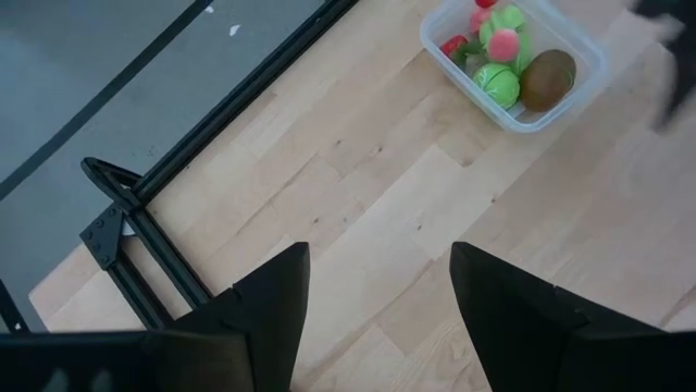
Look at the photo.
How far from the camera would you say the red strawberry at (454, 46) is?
39.7 cm
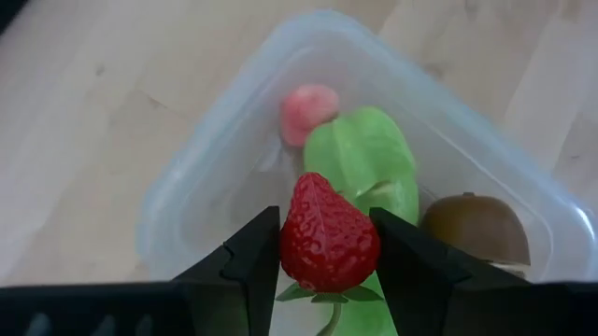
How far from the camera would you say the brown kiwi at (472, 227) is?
12.9 cm
